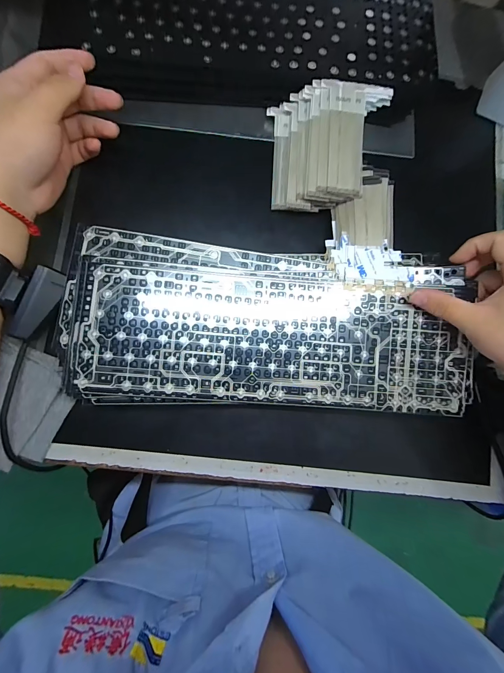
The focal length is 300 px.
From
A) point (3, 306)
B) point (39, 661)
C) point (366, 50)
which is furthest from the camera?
point (366, 50)

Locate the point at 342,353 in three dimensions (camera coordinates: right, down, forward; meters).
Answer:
(0.088, 0.016, 0.289)

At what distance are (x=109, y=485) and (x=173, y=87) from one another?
550mm

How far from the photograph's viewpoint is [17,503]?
1.751 feet

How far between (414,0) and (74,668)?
652mm

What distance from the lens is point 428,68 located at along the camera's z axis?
12.70 inches

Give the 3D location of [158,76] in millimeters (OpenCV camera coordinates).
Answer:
(-97, -268, 305)

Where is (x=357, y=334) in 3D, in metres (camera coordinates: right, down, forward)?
(0.104, -0.002, 0.290)

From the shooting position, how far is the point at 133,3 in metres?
0.304

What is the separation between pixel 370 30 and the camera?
32.2cm

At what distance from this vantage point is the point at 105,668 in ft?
0.536

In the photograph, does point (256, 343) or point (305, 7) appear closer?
point (256, 343)

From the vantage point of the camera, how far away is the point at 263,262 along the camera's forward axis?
0.959 ft

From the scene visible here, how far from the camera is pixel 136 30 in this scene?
300 millimetres

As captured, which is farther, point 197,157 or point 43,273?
point 197,157

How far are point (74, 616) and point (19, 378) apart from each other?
0.195 metres

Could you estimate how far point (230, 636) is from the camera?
6.64 inches

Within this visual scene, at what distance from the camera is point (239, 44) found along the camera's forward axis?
0.307m

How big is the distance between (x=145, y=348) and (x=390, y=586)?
28.0 centimetres

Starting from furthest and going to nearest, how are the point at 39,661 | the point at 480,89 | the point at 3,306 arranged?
the point at 480,89, the point at 3,306, the point at 39,661

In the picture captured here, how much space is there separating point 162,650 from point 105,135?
1.351ft

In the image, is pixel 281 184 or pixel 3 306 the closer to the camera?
pixel 3 306

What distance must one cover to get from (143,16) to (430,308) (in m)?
0.409
